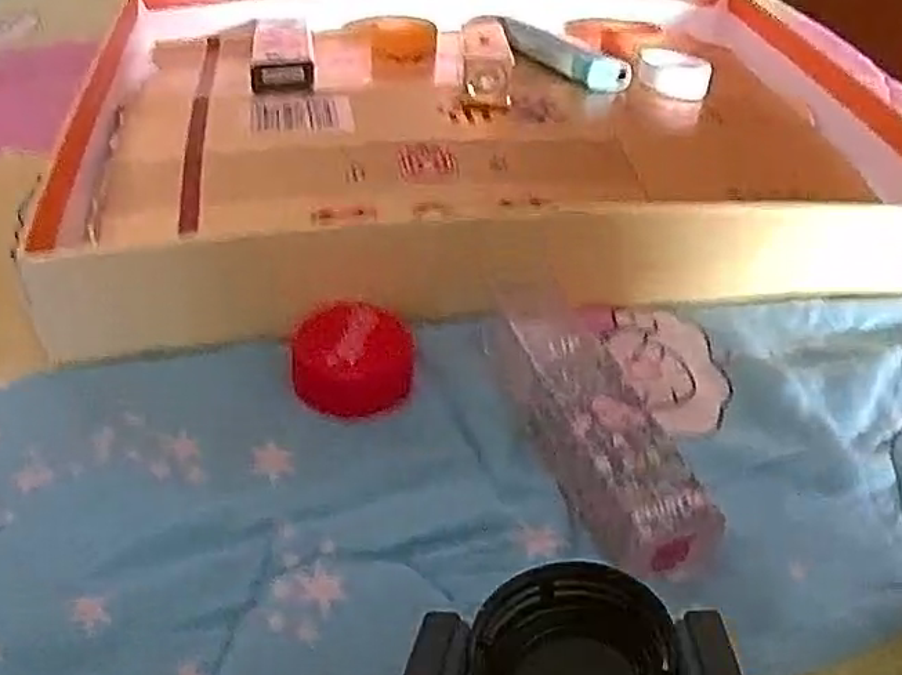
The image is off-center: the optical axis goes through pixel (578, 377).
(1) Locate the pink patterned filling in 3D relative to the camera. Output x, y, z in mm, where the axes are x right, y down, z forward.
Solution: (6, 7, 172)
